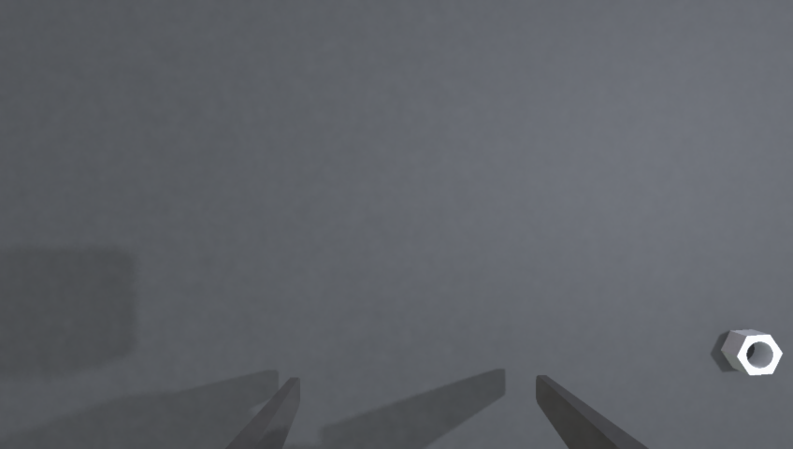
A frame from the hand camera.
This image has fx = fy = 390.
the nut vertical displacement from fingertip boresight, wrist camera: 6mm up
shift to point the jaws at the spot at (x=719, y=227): 105mm to the right / 50mm up
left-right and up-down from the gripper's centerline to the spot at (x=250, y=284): 57mm to the left / 30mm up
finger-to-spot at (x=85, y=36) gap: 164mm
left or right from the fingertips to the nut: Right
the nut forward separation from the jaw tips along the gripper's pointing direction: 8mm
